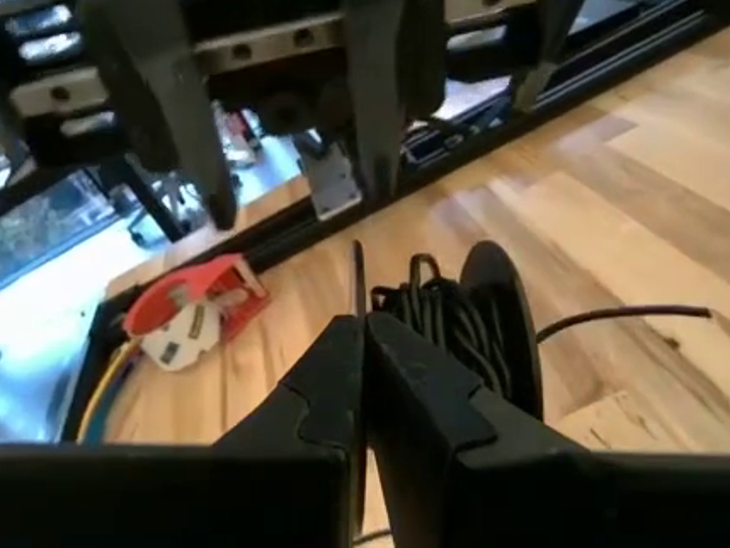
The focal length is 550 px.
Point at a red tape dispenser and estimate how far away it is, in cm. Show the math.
Position in the image: (194, 308)
Edges: (140, 346), (250, 272)
Size in the image = √((250 - 140)² + (346 - 272)²) = 133 px
Physical size ≈ 12.3 cm
Depth = focal length · physical size / size in the image = 550 · 12.3 / 133 = 50.9 cm
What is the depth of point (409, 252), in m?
0.496
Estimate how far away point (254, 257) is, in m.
0.592
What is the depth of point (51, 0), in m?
0.160
